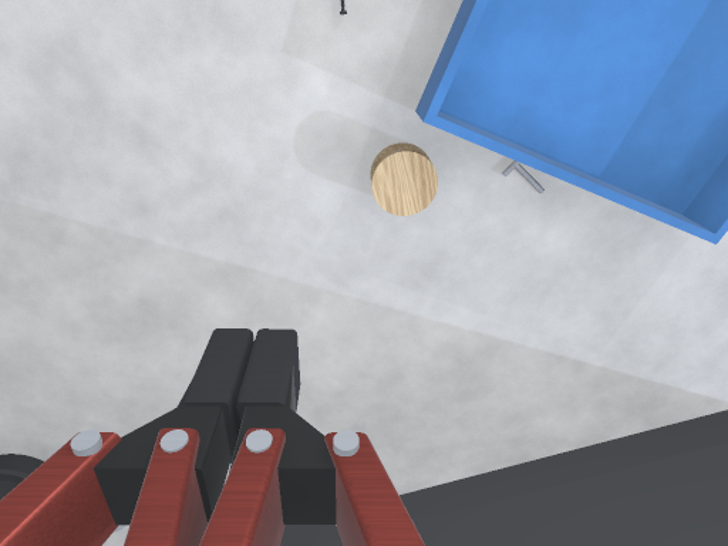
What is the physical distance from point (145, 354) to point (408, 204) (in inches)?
10.88

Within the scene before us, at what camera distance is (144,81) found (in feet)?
1.07

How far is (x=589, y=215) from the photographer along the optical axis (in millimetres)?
379

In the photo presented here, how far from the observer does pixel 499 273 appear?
15.80 inches

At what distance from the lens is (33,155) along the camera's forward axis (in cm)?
34.7

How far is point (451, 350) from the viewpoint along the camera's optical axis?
0.44m

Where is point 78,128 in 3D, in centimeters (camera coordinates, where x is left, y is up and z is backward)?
(20.3, 10.3, -33.9)

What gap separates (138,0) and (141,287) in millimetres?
214

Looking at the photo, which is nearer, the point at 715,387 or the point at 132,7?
the point at 132,7

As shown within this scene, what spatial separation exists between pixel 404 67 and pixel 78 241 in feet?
0.93

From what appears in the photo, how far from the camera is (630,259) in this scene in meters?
0.40

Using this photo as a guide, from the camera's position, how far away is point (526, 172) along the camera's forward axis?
35.7cm

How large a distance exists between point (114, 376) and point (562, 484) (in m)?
0.52

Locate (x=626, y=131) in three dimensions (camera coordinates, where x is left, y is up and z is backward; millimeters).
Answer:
(-190, 102, -344)

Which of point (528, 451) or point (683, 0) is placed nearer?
point (683, 0)

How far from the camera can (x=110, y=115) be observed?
13.21 inches

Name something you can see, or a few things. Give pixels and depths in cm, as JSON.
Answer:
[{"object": "hex key", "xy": [523, 174], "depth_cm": 35.7}, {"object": "cylinder", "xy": [403, 179], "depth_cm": 33.4}]
